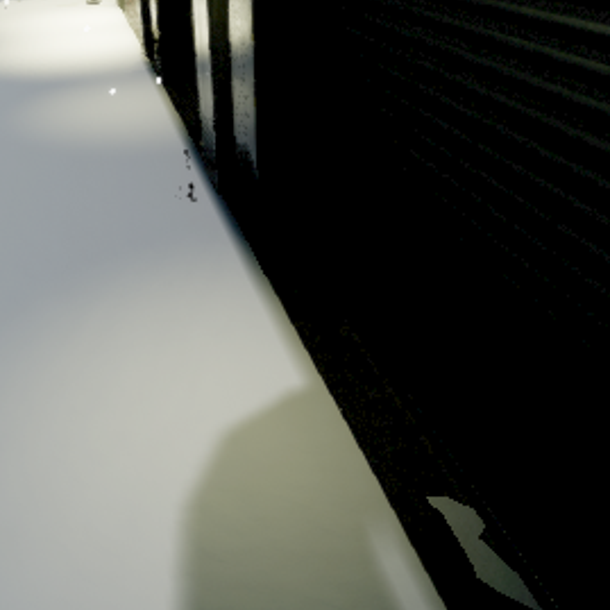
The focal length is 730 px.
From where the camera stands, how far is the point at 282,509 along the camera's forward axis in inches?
166

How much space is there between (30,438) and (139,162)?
16.8 ft

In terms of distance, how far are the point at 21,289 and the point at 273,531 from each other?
3379 mm

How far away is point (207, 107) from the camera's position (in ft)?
25.5

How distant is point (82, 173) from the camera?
28.2 ft

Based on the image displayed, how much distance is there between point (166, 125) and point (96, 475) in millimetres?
6990

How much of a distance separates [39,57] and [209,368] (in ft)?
40.3

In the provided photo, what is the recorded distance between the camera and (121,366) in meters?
5.26

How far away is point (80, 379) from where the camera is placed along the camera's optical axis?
5.10 meters

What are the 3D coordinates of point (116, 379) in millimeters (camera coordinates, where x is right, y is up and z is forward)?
(-1365, -514, 5123)

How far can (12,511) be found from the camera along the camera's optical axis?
4089mm

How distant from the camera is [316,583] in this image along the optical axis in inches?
151

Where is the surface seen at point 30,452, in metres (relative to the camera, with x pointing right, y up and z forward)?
(-1.73, -0.90, 4.48)

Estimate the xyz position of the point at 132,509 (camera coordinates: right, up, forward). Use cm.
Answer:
(-100, -112, 416)

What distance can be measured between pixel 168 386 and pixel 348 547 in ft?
5.57

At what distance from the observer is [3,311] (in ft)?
19.2

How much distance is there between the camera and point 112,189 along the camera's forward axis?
26.8 feet

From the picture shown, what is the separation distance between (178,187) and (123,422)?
13.4 feet
